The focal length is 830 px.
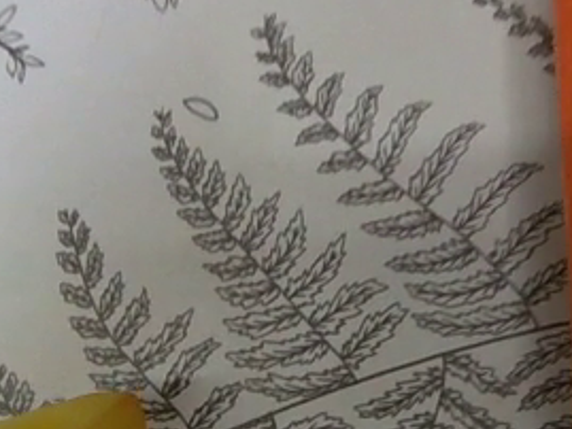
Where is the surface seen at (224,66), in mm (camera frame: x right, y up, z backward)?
(-9, 21, -118)

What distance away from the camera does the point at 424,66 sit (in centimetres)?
11.5

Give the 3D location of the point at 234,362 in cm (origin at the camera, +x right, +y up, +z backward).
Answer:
(-0.6, -1.9, -11.2)

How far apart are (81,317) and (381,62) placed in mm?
53

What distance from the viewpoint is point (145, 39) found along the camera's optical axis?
12.0 centimetres

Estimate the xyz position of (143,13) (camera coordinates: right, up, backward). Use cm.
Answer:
(-2.0, 2.9, -12.0)

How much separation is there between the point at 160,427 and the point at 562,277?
0.183 feet

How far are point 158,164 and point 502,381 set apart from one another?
0.179ft

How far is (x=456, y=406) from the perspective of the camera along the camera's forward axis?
4.27 inches

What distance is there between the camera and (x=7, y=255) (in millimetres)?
117

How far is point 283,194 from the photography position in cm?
11.5

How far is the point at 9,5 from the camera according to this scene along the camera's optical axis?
0.12m

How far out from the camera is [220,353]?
0.11 m

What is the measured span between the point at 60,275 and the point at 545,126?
69 mm

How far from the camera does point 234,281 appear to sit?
11.4 cm

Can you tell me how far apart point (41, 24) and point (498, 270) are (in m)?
0.07

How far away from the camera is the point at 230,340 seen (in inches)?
4.44
